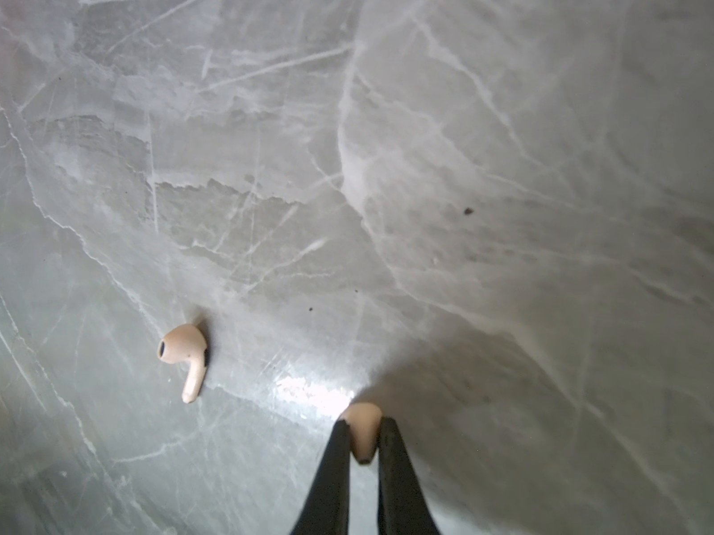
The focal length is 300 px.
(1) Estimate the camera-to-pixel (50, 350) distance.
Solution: Along the camera's viewing axis, pixel (50, 350) is 174 millimeters out.
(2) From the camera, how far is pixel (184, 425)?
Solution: Pixel (184, 425) lies at roughly 139 millimeters from the camera.
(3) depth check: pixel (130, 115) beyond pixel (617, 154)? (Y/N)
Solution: Y
